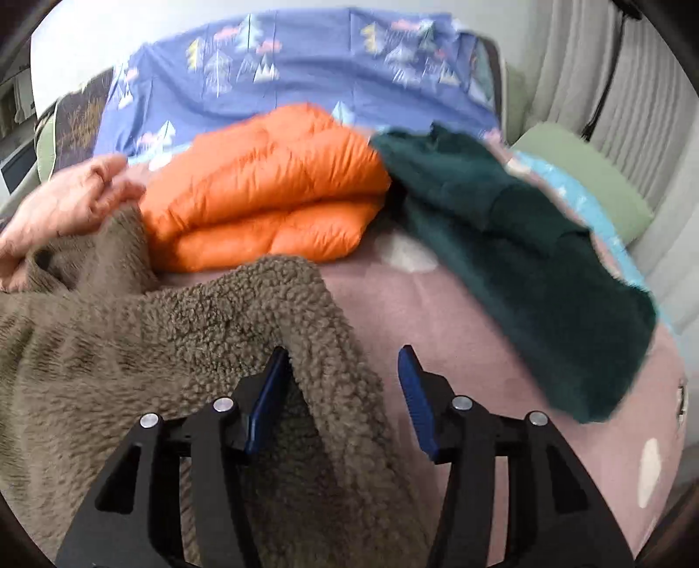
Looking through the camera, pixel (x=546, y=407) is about 14 centimetres away.
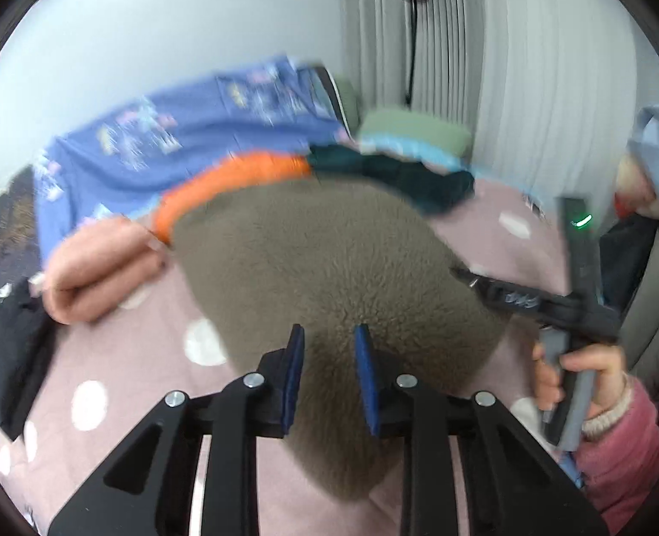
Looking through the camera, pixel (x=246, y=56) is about 93 centimetres away.
